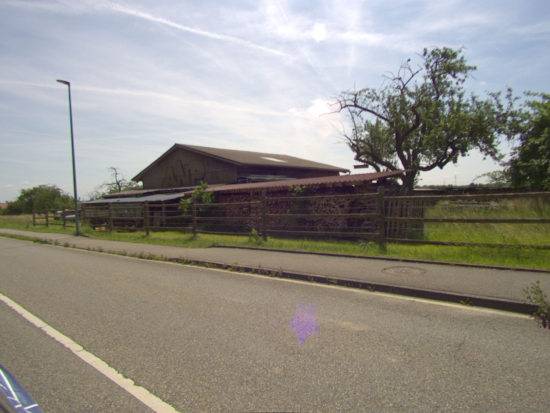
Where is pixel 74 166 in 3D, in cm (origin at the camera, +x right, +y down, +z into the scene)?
(-1084, -210, 1855)

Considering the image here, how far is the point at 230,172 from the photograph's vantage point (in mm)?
25804

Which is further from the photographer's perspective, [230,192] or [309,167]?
[309,167]

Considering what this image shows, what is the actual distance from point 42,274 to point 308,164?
26485mm

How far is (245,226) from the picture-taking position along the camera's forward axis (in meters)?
17.0

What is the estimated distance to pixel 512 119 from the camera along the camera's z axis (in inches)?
574

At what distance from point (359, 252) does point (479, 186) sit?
24.6 metres

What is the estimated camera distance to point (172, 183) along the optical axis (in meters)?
31.6

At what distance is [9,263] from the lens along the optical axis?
1054 cm

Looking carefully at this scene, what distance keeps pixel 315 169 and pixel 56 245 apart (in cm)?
2067

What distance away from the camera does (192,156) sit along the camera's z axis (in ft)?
95.7

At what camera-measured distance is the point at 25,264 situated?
10.1m

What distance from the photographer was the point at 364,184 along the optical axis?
1308cm

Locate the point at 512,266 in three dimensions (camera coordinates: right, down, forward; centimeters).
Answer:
(414, 101, 598)

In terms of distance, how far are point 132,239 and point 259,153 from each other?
2282cm

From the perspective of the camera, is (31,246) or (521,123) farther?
(31,246)

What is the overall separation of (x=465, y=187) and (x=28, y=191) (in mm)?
85891

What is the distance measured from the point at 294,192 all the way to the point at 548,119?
10.3 m

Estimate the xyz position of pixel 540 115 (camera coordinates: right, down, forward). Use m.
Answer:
(10.46, -3.49, 13.47)

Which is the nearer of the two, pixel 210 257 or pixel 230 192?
pixel 210 257

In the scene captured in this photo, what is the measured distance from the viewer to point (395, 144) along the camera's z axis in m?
19.2

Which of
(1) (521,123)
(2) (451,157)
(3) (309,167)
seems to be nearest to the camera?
(1) (521,123)

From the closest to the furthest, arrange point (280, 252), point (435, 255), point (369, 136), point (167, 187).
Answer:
point (435, 255)
point (280, 252)
point (369, 136)
point (167, 187)
